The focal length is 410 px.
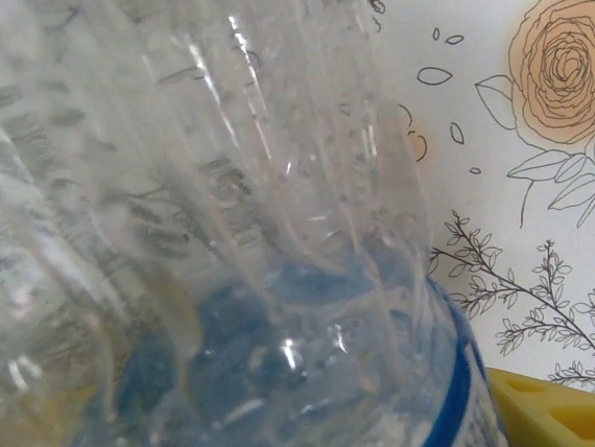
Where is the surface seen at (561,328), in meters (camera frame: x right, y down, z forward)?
(0.080, 0.032, 0.121)

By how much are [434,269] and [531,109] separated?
0.047 metres

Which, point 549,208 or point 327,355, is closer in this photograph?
point 327,355

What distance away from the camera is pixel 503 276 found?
111mm

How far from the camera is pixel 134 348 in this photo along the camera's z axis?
8.5 cm

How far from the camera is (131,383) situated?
0.268 feet

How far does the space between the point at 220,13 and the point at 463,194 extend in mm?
70

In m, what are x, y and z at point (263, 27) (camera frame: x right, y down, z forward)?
(-0.007, -0.039, 0.083)

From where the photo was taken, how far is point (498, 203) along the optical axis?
106 mm

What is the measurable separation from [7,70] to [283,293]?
0.067 m

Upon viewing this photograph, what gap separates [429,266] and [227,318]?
53 millimetres

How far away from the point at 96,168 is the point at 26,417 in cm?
4.7

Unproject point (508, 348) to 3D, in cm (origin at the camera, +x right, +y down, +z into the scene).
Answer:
(6.2, 3.7, 11.7)

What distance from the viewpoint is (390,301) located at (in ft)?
0.316

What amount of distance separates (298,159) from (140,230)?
37 mm

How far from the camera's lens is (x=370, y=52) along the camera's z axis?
0.293 feet

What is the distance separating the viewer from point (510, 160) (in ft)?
0.341

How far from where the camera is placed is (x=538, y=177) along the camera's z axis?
10.7 centimetres

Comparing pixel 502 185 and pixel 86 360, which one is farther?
pixel 502 185

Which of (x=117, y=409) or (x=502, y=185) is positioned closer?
(x=117, y=409)

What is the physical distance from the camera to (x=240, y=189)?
8.8cm
